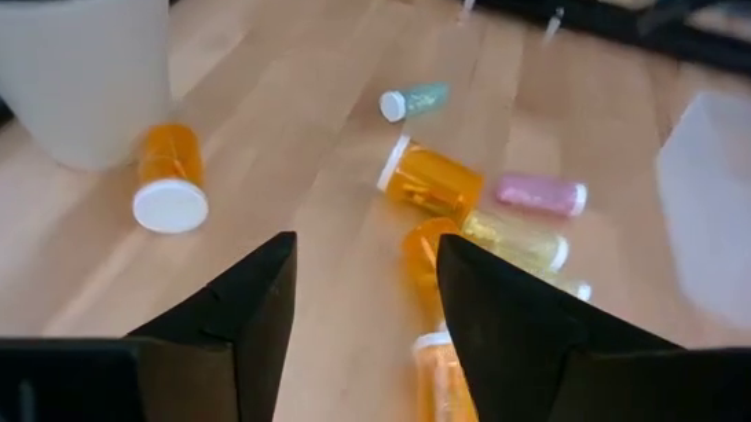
If the photo were rotated 90 degrees clockwise, would the pink bottle near <537, 193> appear below or above the white cap near <169, 204>?
below
Which way should the wrist shift in the image, left or right, to go from hovering above the white cap near <169, 204> to hovering above the pink bottle near <537, 193>?
right
